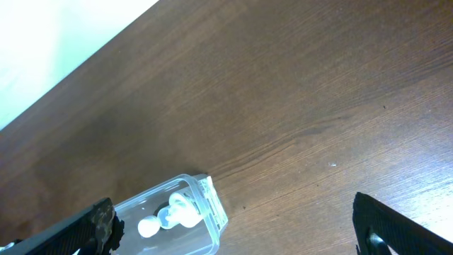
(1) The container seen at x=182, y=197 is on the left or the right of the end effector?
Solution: Left, no doubt.
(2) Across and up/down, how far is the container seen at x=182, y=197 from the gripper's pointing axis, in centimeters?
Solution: Shift 6.8 cm to the left and 18.5 cm down.
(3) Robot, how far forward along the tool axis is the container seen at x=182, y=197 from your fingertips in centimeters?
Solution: Something like 21.6 cm.
